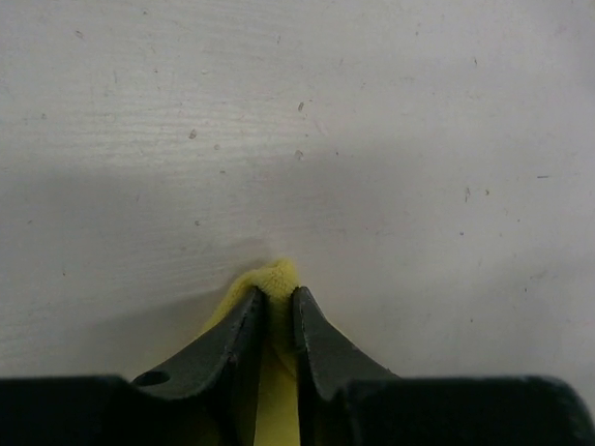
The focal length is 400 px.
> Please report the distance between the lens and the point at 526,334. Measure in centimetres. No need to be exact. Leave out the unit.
24
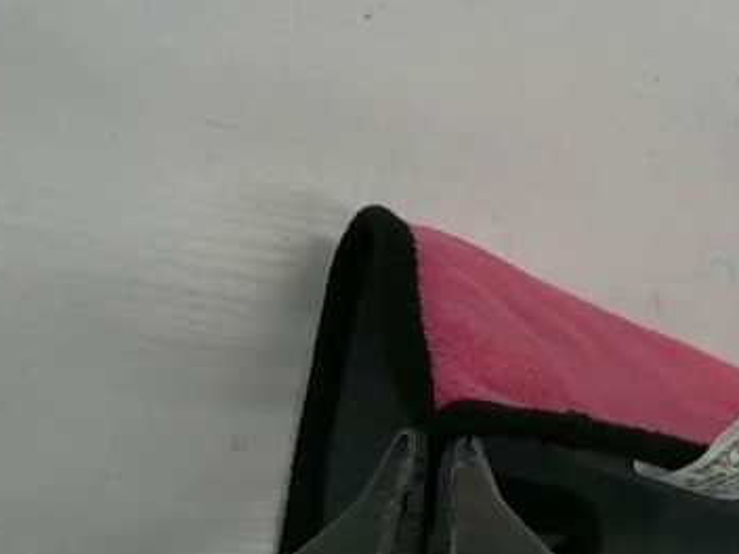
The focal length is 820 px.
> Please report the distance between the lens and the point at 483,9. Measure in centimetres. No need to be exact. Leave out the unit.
29
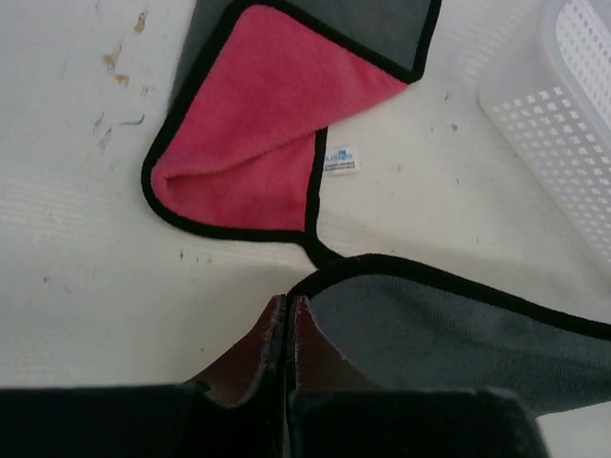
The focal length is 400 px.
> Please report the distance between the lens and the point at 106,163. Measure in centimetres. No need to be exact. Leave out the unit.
25
